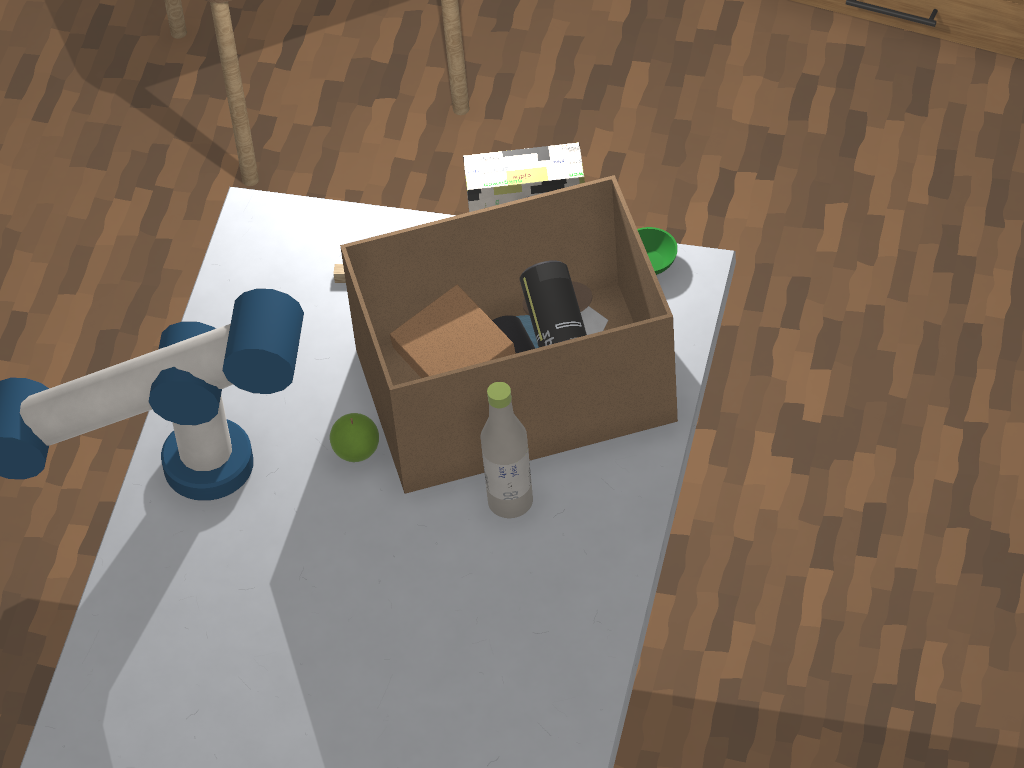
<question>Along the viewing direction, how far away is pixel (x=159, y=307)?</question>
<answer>19.3 feet</answer>
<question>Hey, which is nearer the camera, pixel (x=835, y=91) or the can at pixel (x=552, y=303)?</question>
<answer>The can at pixel (x=552, y=303)</answer>
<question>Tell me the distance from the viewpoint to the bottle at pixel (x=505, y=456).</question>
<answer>15.3 feet</answer>
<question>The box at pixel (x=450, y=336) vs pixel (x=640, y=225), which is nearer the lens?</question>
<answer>The box at pixel (x=450, y=336)</answer>
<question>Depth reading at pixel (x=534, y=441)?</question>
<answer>15.7 feet</answer>
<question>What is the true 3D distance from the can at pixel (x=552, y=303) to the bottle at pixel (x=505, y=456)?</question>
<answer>0.8 feet</answer>
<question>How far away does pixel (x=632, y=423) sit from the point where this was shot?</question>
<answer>15.8 feet</answer>
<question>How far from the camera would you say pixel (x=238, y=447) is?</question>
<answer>15.8 feet</answer>
